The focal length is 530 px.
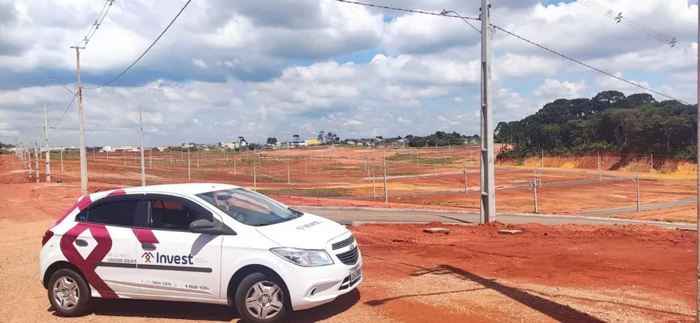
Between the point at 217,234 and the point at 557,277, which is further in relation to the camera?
the point at 557,277

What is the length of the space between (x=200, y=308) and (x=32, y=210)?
18.6 meters

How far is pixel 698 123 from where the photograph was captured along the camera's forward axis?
448 centimetres

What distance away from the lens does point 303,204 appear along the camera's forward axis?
2462 centimetres

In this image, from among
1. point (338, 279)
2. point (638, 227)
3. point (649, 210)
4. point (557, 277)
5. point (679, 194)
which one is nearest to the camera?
point (338, 279)

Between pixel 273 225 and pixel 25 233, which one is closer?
pixel 273 225

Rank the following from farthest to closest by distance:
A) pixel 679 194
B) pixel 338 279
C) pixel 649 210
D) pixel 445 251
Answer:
pixel 679 194 > pixel 649 210 > pixel 445 251 > pixel 338 279

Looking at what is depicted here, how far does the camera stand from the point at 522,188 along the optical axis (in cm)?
5853

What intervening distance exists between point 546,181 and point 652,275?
65.3m

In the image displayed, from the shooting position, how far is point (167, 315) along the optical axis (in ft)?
21.7

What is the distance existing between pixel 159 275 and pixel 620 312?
5.43 metres

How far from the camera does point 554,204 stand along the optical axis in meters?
44.3

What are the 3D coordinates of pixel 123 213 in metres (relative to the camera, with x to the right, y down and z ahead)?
(-2.89, 0.67, 6.75)

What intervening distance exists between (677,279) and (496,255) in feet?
9.68

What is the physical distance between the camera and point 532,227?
45.4ft

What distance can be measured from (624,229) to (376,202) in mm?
20792

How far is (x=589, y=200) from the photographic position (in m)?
48.5

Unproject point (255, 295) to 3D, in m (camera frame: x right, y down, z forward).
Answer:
(-1.07, 1.51, 5.98)

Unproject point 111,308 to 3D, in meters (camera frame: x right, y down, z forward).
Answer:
(-3.17, 1.95, 7.05)

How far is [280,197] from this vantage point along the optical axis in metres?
28.4

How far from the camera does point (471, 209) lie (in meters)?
29.4

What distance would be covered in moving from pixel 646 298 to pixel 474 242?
4.92 m

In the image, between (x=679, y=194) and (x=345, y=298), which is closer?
(x=345, y=298)
